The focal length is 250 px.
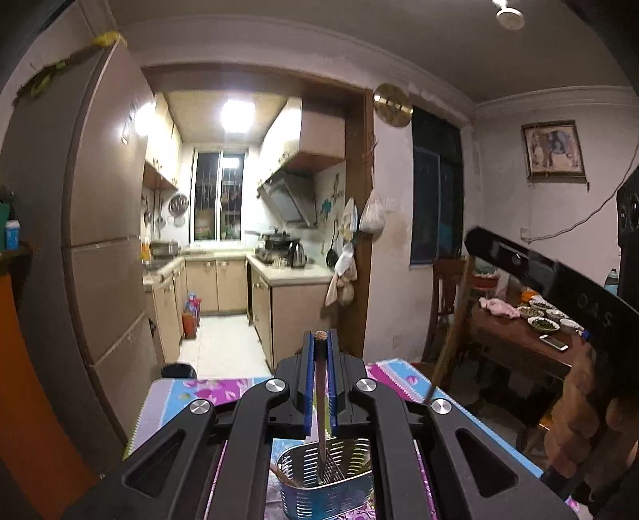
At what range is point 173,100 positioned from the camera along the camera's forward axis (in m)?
1.557

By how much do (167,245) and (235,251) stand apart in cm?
91.2

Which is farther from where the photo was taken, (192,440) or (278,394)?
(278,394)

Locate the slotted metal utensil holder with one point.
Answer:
[328, 478]

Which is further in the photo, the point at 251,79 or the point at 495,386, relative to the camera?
the point at 495,386

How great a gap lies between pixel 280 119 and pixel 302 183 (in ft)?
2.342

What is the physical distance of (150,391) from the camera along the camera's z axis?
19.03 inches

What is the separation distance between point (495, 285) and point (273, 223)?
2.858 m

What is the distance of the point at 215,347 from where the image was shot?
216.5 centimetres

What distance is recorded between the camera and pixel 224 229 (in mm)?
3282

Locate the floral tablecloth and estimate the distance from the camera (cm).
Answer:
(208,390), 54.9 cm

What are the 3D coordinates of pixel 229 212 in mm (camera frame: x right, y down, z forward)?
(-1263, -851, 3273)

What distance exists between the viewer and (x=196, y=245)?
3.106 metres

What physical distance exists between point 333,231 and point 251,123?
1.700 metres

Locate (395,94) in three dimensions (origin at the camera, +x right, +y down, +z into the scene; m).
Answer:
(0.564, -1.300, 1.387)

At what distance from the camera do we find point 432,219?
1858 millimetres

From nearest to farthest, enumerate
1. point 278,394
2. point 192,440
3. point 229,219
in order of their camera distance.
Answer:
point 192,440 < point 278,394 < point 229,219

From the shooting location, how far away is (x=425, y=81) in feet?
4.932

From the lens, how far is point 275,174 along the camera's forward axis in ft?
7.314
